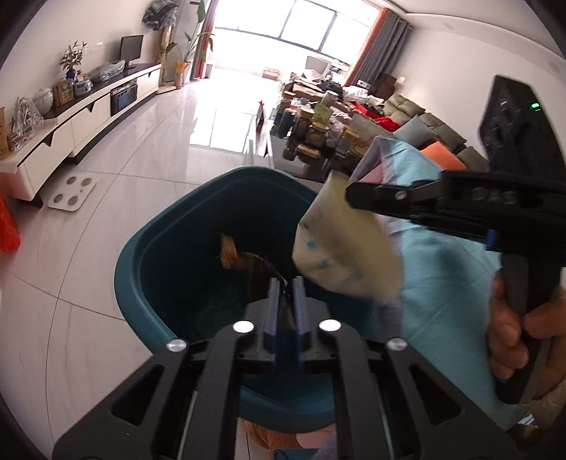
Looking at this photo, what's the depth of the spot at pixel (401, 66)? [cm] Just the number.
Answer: 239.6
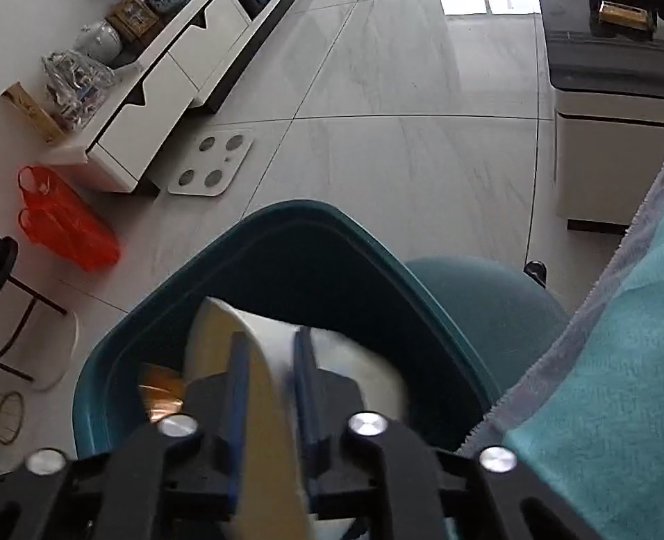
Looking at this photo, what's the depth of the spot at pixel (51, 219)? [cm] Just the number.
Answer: 112.5
